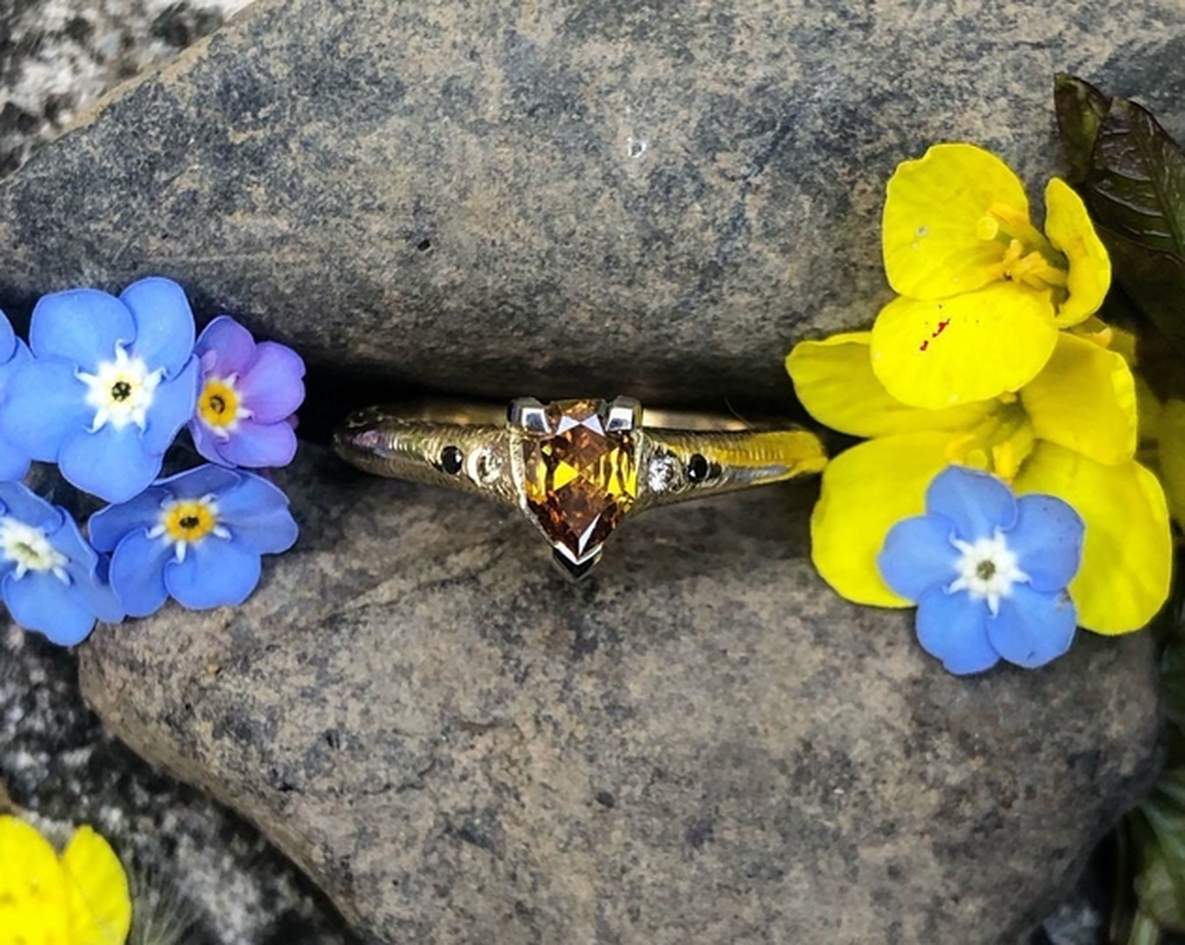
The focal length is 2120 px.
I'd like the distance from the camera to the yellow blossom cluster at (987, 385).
~3.2 inches.
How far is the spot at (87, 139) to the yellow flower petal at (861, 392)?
~1.3 inches.
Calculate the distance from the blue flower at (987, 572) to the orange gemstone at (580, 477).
~0.7 inches.
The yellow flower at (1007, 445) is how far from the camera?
~3.4 inches.
